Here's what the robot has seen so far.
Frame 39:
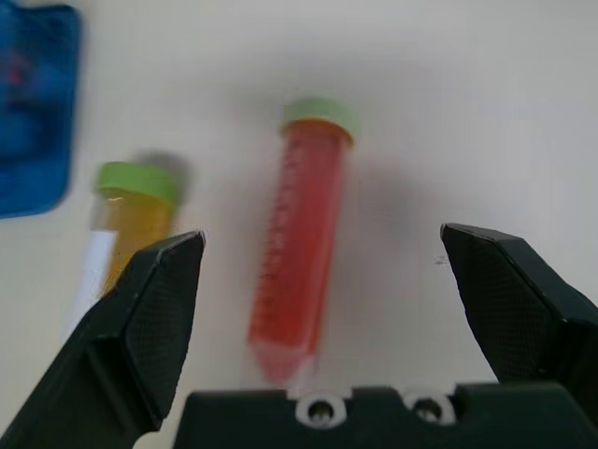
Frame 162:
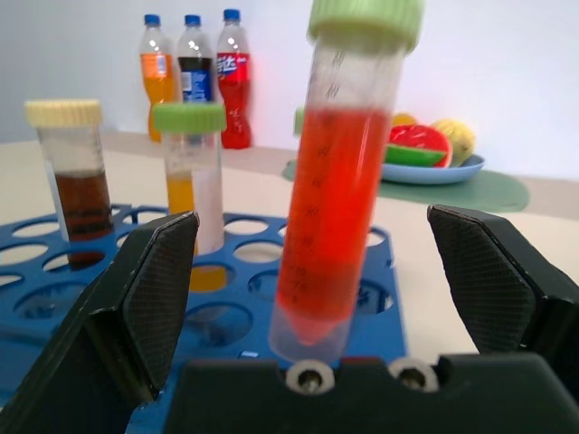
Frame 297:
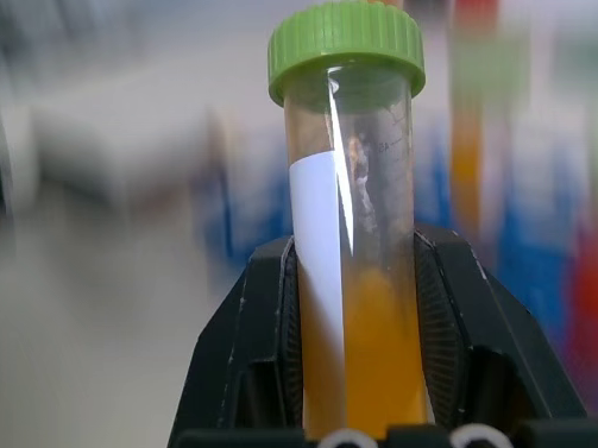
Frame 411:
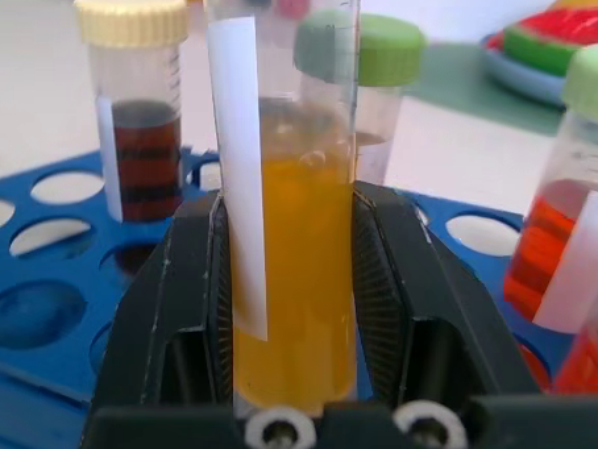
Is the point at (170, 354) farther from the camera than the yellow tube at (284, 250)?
No
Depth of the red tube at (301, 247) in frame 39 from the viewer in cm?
14.6 centimetres
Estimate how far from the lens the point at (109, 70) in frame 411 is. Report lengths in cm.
15.3 centimetres
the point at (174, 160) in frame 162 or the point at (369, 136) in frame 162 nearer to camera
The point at (369, 136) in frame 162
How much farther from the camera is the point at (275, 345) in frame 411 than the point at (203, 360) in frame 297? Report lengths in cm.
3.5 centimetres
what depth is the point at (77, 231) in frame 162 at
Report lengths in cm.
19.2 centimetres
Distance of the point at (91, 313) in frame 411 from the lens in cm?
14.0 centimetres
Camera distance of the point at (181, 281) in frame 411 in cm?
7.3 centimetres
